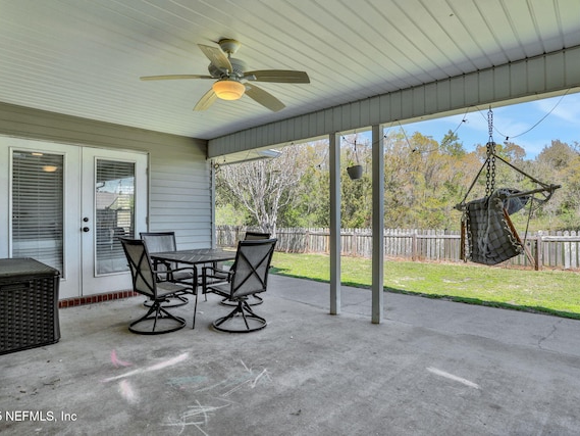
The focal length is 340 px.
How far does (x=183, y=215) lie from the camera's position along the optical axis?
5.83 meters

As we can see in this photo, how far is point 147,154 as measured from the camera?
17.6 feet

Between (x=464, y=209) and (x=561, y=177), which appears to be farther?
(x=561, y=177)

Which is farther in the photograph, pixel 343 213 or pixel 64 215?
pixel 343 213

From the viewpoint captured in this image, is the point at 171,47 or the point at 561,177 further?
the point at 561,177

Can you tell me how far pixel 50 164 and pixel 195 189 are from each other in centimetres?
213

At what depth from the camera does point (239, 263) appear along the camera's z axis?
3.43 meters

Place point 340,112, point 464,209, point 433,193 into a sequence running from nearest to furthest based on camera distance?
point 464,209
point 340,112
point 433,193

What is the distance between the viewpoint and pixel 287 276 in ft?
23.1

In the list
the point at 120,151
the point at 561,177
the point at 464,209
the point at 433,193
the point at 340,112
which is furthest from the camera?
the point at 433,193

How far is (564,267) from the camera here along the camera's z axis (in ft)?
19.0

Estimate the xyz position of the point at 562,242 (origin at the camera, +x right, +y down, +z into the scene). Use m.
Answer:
(4.65, 0.42, 5.76)

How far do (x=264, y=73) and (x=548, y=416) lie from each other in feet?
9.45

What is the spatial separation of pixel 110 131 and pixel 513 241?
520 centimetres

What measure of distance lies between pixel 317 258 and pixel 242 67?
6724 mm

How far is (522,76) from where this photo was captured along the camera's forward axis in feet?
9.51

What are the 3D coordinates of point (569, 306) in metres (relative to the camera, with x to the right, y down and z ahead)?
(3.73, 1.18, 4.49)

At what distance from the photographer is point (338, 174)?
14.1ft

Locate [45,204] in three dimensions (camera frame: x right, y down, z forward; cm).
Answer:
(-319, -17, 440)

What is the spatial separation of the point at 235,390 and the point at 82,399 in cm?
98

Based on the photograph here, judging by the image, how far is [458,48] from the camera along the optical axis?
2721mm

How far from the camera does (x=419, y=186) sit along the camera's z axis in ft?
29.1

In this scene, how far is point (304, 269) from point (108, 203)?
14.2 feet
